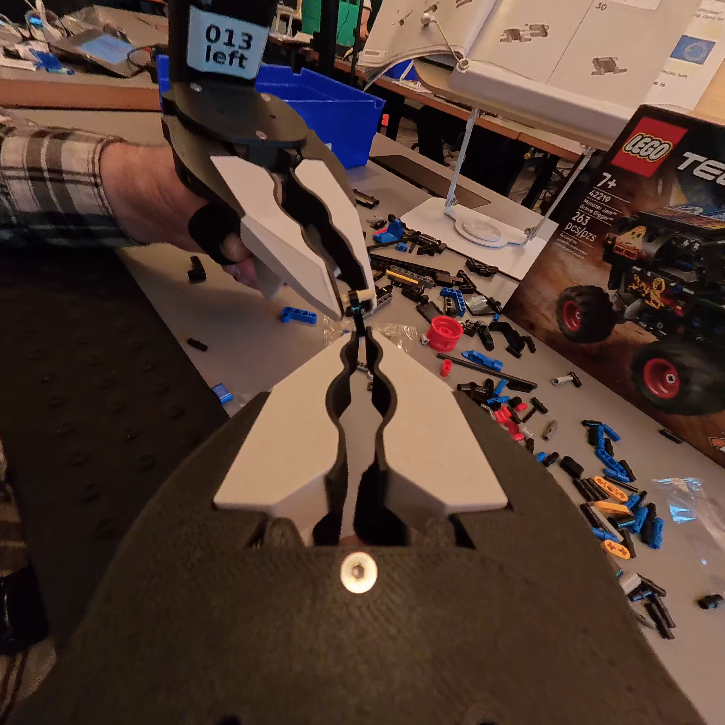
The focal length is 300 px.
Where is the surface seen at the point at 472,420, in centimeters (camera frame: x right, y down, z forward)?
(3.1, 1.6, 8.5)

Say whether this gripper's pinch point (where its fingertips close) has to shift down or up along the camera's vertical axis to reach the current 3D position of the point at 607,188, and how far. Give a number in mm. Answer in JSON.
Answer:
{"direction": "up", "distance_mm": 124}

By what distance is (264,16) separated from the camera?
0.153 m

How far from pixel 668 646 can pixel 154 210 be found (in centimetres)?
40.8

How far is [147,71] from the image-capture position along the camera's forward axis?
634mm

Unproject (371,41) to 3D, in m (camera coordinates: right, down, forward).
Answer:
(0.012, -0.441, 0.418)

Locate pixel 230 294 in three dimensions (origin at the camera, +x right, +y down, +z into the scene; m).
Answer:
(-0.126, -0.065, 0.290)

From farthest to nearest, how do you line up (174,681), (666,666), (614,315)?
(614,315)
(666,666)
(174,681)

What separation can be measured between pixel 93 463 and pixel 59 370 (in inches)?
2.88

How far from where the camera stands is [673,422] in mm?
271

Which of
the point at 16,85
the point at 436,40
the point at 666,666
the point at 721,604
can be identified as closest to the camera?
the point at 666,666

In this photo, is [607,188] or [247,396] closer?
[247,396]

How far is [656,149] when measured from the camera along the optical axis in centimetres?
21.6

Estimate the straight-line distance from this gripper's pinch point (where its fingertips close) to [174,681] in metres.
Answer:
0.129

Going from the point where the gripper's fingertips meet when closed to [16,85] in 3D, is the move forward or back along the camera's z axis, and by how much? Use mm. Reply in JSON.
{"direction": "forward", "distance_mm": 308}

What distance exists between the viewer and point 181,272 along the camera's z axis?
11.69 inches

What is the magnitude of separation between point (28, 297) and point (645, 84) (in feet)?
1.900

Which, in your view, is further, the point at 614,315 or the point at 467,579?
the point at 614,315

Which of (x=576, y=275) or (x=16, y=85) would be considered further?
(x=16, y=85)

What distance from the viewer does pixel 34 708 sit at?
0.040 meters

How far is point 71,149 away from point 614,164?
1.281 ft

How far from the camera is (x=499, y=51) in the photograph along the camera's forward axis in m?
0.331

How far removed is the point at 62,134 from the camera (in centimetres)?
20.6

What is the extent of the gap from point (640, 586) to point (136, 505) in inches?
11.27

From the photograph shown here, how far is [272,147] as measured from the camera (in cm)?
17.5

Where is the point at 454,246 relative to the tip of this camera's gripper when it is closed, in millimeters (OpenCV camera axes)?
(131, -151, 282)

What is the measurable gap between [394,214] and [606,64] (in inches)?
10.61
